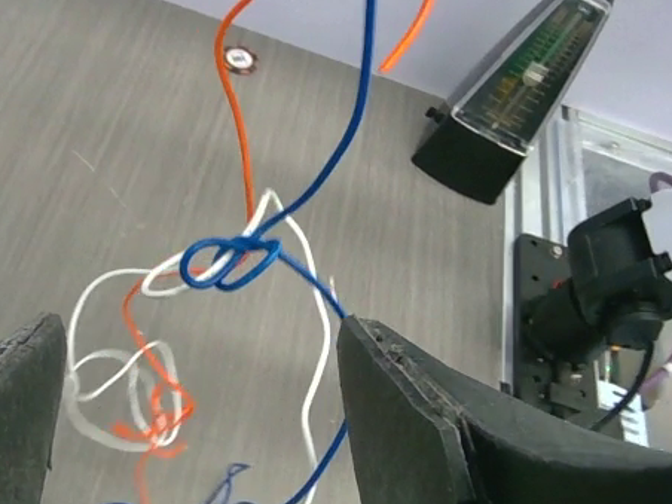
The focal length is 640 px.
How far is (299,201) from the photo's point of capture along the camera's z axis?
0.54 meters

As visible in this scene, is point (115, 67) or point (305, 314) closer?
point (305, 314)

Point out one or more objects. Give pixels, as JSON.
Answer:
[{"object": "blue knot", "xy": [232, 262]}]

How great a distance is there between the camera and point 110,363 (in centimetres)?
44.7

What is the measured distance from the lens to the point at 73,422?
0.42m

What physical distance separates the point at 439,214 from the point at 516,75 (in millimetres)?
140

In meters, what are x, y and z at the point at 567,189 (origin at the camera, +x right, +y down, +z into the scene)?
(0.234, -0.065, 0.712)

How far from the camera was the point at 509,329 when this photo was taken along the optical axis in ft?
1.95

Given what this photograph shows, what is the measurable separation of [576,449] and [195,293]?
17.70 inches

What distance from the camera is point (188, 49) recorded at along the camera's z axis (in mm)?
640

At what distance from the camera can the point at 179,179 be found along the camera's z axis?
0.55 metres

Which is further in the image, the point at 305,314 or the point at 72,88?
the point at 72,88

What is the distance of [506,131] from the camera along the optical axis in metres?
0.61

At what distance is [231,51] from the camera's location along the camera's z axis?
2.168ft

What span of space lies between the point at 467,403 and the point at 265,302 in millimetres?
433

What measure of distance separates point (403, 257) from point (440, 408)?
1.654 ft

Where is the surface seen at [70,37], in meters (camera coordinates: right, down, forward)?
(-0.259, -0.211, 0.593)

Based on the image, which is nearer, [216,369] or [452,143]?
[216,369]
